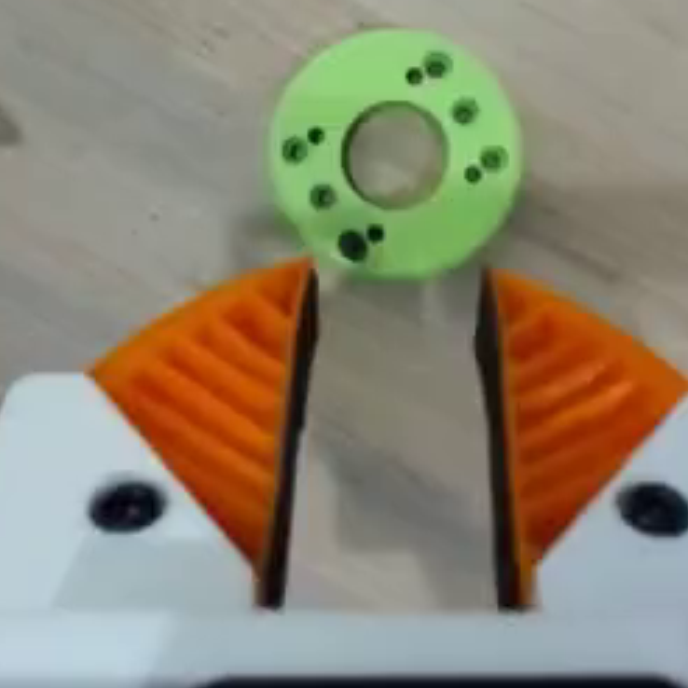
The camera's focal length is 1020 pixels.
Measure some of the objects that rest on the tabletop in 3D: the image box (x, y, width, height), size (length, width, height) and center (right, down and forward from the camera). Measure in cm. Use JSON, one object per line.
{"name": "green round disc", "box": [266, 31, 257, 249], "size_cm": [8.8, 8.7, 2.2], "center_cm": [1.8, -6.8, 36.9]}

